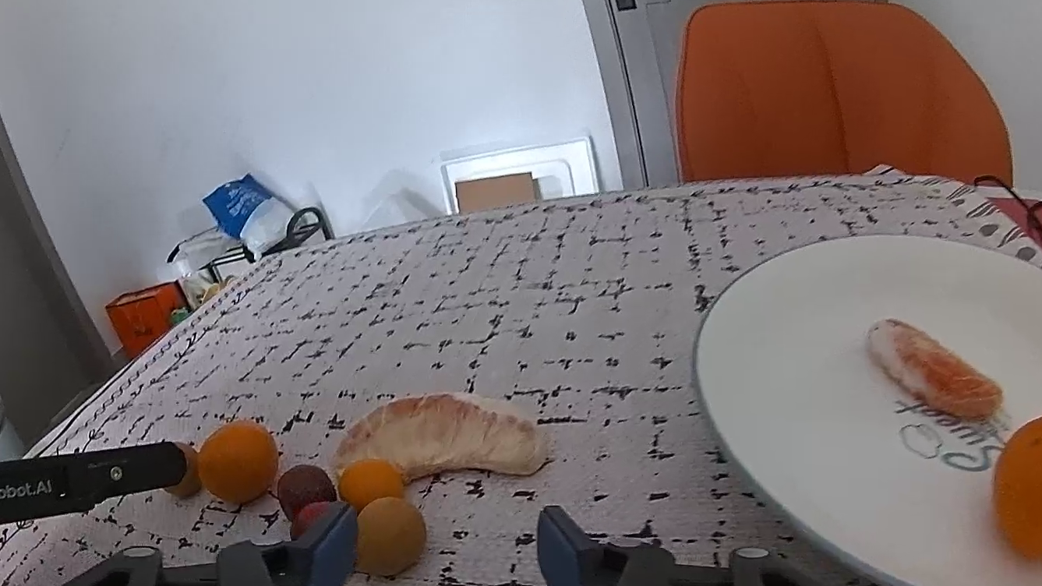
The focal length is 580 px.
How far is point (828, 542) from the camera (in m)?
0.109
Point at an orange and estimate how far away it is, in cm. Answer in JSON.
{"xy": [240, 454], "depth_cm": 23.7}
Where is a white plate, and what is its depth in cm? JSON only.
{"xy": [881, 479], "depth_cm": 15.1}
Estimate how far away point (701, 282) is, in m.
0.286
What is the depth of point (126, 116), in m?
1.857
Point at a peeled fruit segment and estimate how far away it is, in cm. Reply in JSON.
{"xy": [430, 433], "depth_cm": 23.1}
